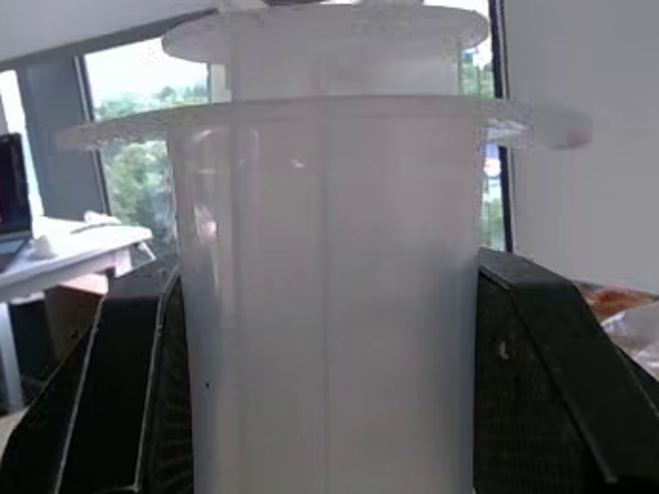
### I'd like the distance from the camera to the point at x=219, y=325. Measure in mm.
83 millimetres.

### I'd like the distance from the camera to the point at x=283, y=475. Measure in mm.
84 millimetres.

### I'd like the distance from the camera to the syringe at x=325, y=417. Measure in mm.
83 millimetres.

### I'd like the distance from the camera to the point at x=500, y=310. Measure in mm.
83 millimetres.

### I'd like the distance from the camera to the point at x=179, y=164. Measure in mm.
83 millimetres.

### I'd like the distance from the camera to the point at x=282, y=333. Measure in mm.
81 millimetres.

